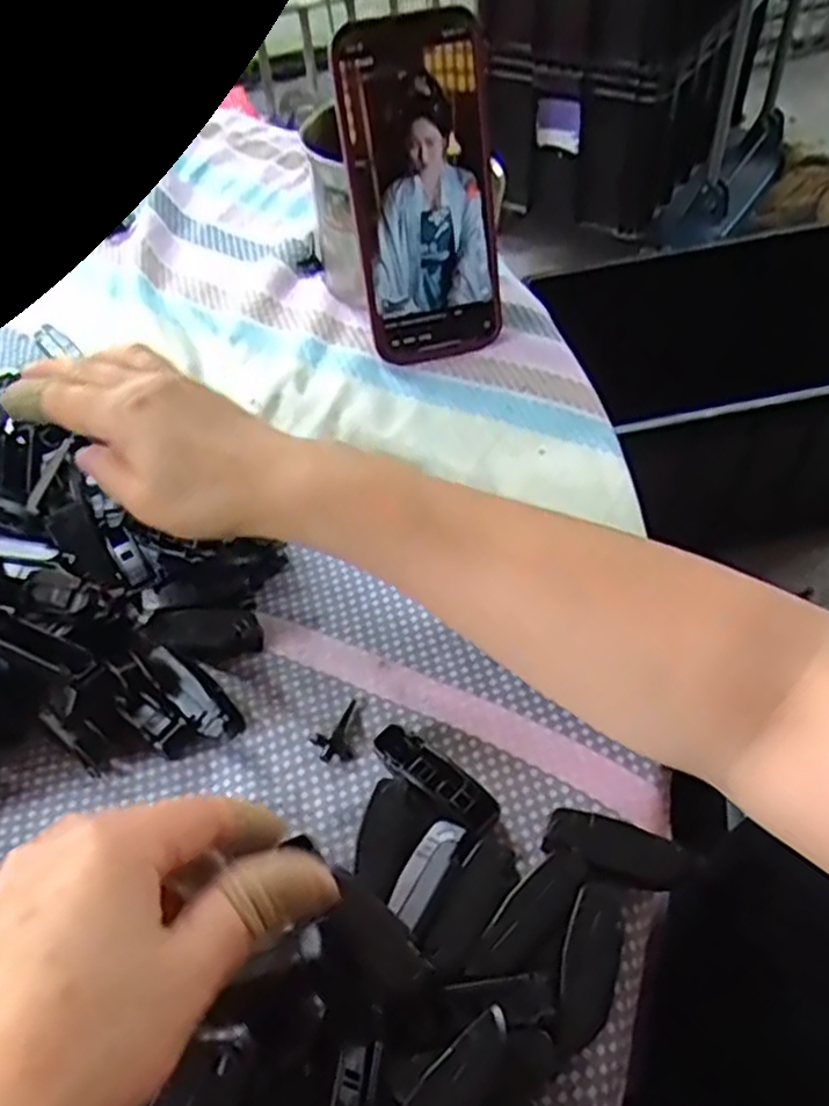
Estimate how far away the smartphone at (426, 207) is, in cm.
43.3
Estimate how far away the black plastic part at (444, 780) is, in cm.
31.5
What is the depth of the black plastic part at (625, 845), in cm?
29.4
